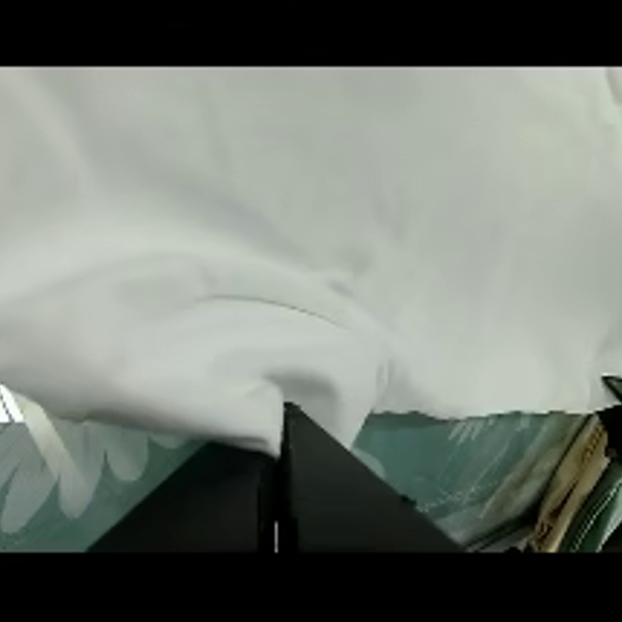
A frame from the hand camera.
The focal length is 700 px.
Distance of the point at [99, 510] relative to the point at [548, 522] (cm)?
63.6 cm.
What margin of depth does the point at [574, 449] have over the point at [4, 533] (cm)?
55.2 cm.
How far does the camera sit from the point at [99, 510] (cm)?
21.7 cm.
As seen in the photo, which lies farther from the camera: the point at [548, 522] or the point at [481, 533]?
The point at [548, 522].
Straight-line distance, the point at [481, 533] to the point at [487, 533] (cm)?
1.6 cm.
